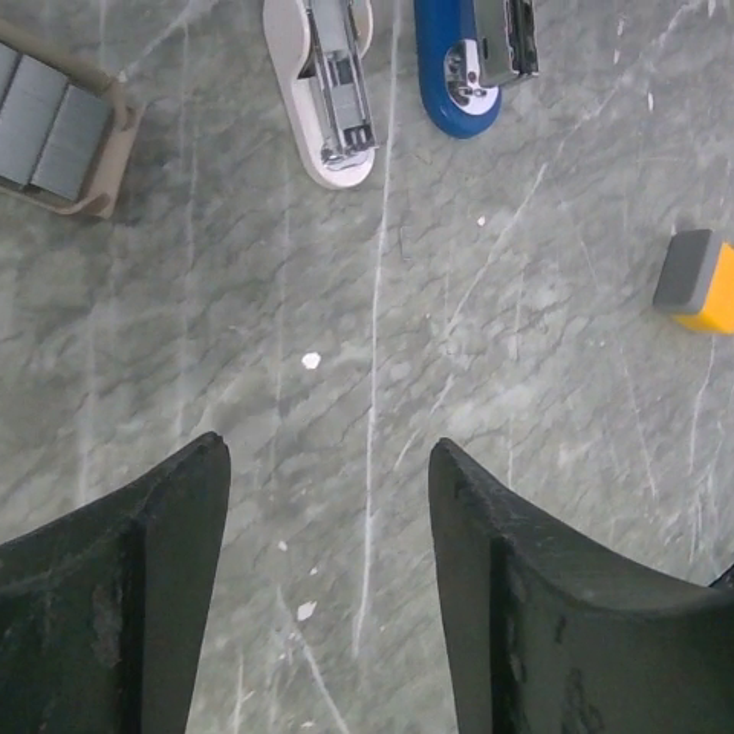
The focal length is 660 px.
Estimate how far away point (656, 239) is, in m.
0.34
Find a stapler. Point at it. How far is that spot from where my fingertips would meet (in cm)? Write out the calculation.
Where the fingertips would meet: pixel (325, 448), depth ≈ 14.9 cm
Stapler: pixel (477, 57), depth ≈ 25.4 cm
Forward = object depth - fingertip depth = 25.4 - 14.9 = 10.5 cm
Right of the fingertips ≈ 5.4 cm
Down from the fingertips ≈ -13.9 cm
Distance = √(forward² + right² + down²) = √(10.5² + 5.4² + (-13.9)²) = 18.2 cm
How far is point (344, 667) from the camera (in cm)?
26.1
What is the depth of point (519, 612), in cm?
7.0
